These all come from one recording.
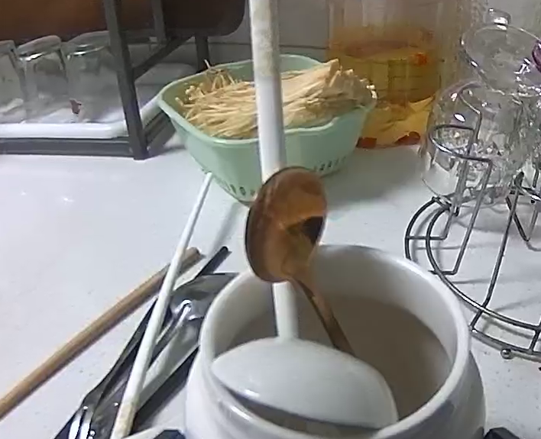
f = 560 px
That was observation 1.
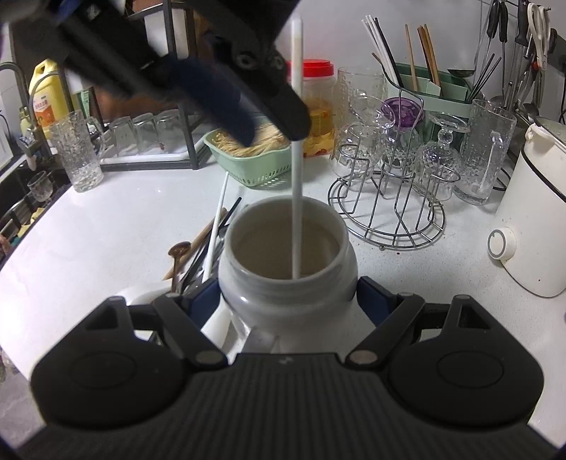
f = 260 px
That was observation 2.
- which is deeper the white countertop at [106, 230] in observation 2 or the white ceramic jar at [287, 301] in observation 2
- It's the white countertop.
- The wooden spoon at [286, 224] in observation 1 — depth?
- Roughly 130 mm.
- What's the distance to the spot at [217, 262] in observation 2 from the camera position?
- Looks like 279 mm.
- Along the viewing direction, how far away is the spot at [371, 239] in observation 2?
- Roughly 302 mm from the viewpoint.
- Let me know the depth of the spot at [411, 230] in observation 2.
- 309 mm.
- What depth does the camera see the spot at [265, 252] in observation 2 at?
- About 147 mm from the camera.
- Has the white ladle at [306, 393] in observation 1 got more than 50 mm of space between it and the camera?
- Yes
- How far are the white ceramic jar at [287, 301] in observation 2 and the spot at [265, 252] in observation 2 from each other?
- It's about 47 mm.
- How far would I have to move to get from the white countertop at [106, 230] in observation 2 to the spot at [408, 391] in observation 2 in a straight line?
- approx 415 mm
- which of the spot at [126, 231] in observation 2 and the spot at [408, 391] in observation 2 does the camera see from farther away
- Farther: the spot at [126, 231] in observation 2
